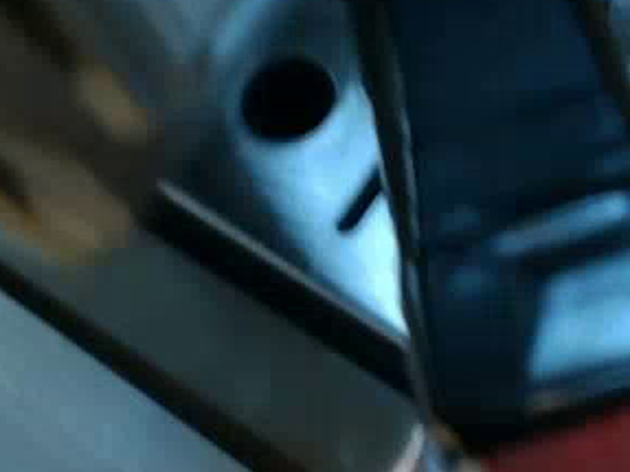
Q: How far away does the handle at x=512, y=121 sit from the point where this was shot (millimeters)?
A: 119 millimeters
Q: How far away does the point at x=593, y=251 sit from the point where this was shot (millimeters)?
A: 115 millimeters
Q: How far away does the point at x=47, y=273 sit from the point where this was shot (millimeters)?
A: 270 millimeters
